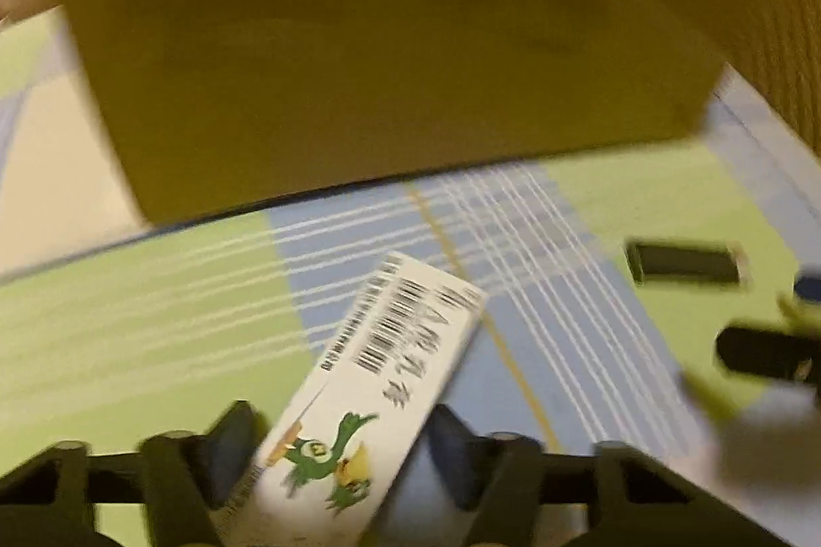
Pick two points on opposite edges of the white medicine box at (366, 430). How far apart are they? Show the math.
Real span ≈ 3.8 cm
Edge pixels: (299, 387), (407, 457)
Span in the image = √((407 - 299)² + (457 - 387)²) = 129 px
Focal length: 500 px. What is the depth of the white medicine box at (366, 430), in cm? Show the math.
Depth = focal length × real span / span in the image = 500 × 3.8 / 129 = 14.7 cm
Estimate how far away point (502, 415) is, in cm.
17.0
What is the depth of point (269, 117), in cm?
17.8
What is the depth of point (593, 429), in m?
0.165
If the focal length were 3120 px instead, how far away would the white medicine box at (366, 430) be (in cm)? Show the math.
Depth = focal length × real span / span in the image = 3120 × 3.8 / 129 = 91.9 cm
